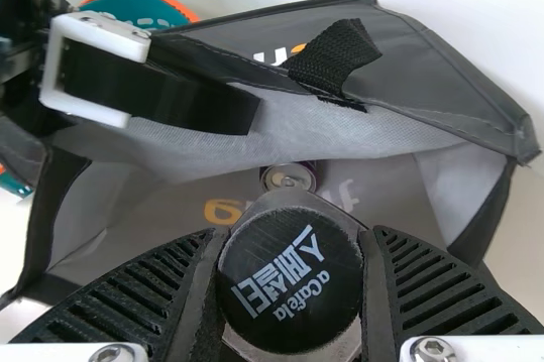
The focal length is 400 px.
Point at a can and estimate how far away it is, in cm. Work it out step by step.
Location: (295, 174)
Endpoints: (260, 176), (315, 176)
Apparent size = 315 − 260 = 55 px
Physical size ≈ 5.3 cm
Distance from the camera = focal length × physical size ÷ apparent size = 400 × 5.3 ÷ 55 = 38.5 cm
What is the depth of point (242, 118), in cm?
21.4
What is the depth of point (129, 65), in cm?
16.4
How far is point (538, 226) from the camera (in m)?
0.40
